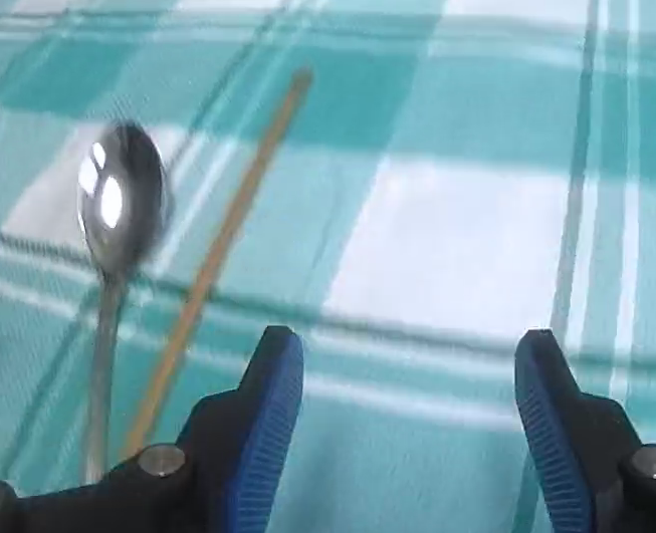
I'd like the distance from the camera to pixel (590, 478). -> 0.075 meters
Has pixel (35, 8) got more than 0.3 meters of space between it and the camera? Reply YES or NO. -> YES
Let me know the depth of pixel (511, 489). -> 0.165 meters
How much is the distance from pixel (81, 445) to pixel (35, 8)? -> 0.344 meters
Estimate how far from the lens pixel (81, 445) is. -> 0.198 meters
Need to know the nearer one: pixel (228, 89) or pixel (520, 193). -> pixel (520, 193)
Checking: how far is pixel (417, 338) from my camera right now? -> 0.198 meters
